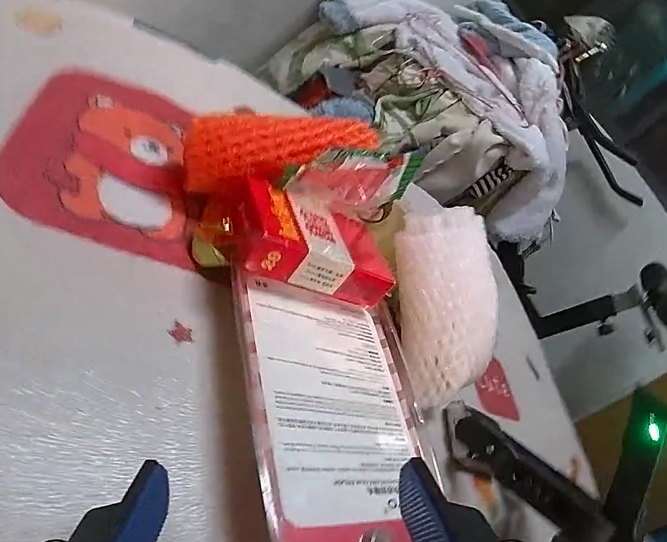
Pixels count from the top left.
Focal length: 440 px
Determine the distance from pixel (478, 221) to pixel (336, 479). I need it in centimetres. Digits only.
18.6
How much is the distance from pixel (490, 307) to pixel (270, 372)? I need it in centimetres. Digits only.
16.4
Which is nearer to us in this shot, pixel (270, 372) or pixel (274, 489)?
pixel (274, 489)
In the actual world, pixel (274, 489) is how far from pixel (3, 304)? I need it in centimetres. Digits only.
13.4
Is it pixel (478, 221) or pixel (574, 140) that's farther from the camera?
pixel (574, 140)
Could you estimate how much farther pixel (490, 307) is from the camera than pixel (336, 479)? I need it in centimetres. Digits only.
11.3
Estimate depth: pixel (3, 304). I need it in centimetres. Digits only.
14.3
